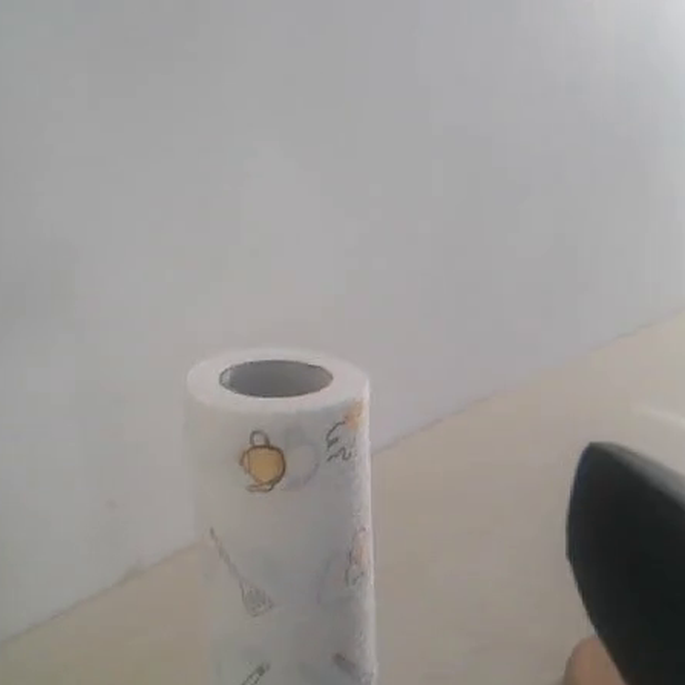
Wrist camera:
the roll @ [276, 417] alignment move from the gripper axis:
0.001 m to the right, 0.059 m down
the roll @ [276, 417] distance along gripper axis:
0.157 m
